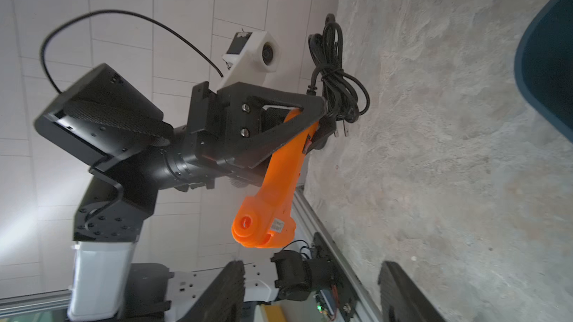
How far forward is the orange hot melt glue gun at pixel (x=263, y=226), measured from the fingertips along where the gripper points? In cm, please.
approximately 6.7 centimetres
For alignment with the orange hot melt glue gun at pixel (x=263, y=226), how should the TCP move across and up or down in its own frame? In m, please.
0.037 metres left, 0.048 metres down
